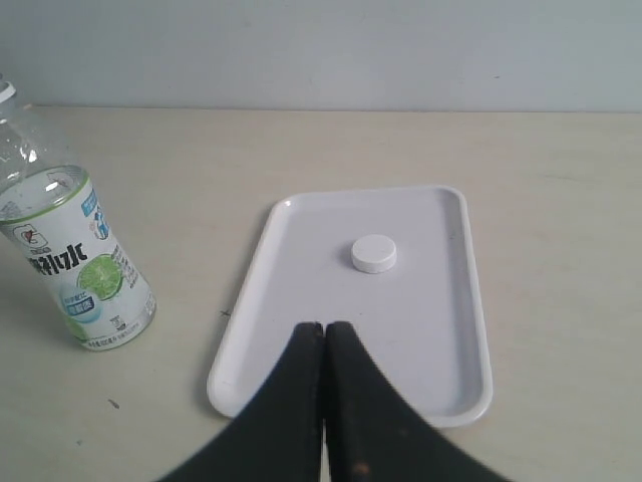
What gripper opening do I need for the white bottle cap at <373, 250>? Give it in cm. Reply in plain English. I'd say 3.9 centimeters.
